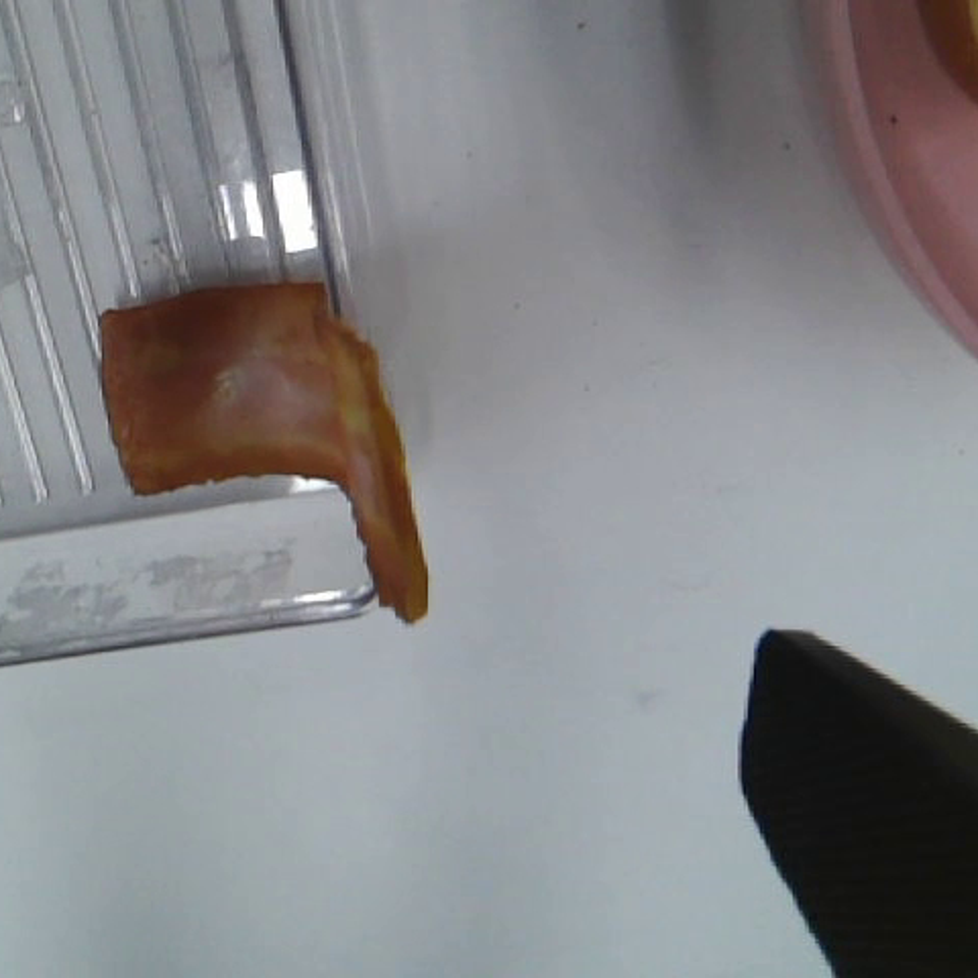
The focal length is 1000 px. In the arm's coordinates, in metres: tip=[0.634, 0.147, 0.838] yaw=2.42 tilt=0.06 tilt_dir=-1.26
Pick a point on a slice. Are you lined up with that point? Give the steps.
Slice: at (233, 382)
Spot straight below the gripper: (366, 586)
Gap right in the picture ≈ -0.031 m
Gap up in the picture ≈ 0.010 m
Picture right, in the arm's axes = (cos(yaw), sin(yaw)) = (cos(2.42), sin(2.42)) = (-0.751, 0.661)
Picture up, in the arm's axes = (-sin(yaw), cos(yaw)) = (-0.661, -0.751)
Move = gap right × picture right + gap up × picture up = -0.031 × (-0.751, 0.661) + 0.010 × (-0.661, -0.751) = (0.017, -0.028) m
New position = tip + move = (0.634, 0.147) + (0.017, -0.028) = (0.651, 0.119) m
Length of the move = √(0.017² + (-0.028)²) = 0.033 m
Lined up (within 0.02 m)? 0.033 ≥ 0.02, so no
